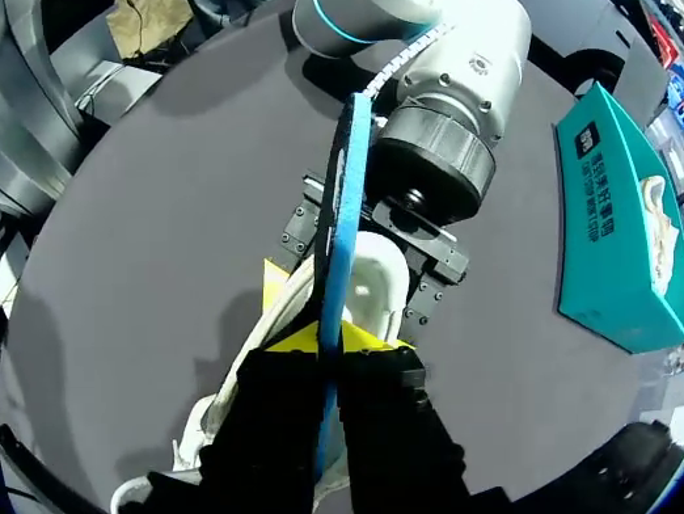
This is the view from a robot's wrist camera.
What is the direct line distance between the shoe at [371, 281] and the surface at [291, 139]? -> 8.2 in.
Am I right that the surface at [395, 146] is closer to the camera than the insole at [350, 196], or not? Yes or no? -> No.
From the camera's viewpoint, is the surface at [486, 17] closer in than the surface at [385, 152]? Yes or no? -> No.
